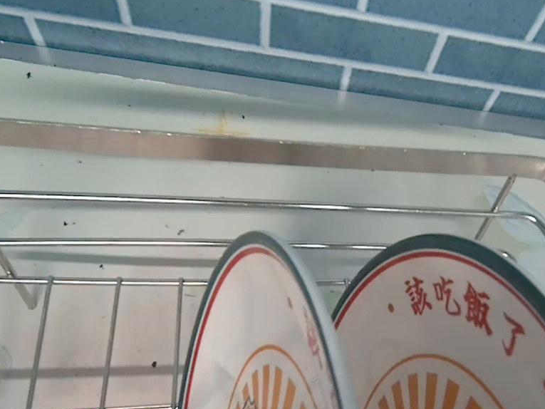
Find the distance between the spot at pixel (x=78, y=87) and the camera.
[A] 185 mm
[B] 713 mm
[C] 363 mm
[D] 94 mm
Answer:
C
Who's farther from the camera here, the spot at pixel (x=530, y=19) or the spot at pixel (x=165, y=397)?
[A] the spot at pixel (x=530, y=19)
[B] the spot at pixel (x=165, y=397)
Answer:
A
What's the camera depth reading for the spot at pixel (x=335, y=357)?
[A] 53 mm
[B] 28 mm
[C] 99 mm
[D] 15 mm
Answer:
C
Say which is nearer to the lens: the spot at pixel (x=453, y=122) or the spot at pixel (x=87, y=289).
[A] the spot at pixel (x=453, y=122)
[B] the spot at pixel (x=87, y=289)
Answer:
B
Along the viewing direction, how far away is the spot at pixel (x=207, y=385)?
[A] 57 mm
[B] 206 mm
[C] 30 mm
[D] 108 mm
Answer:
B
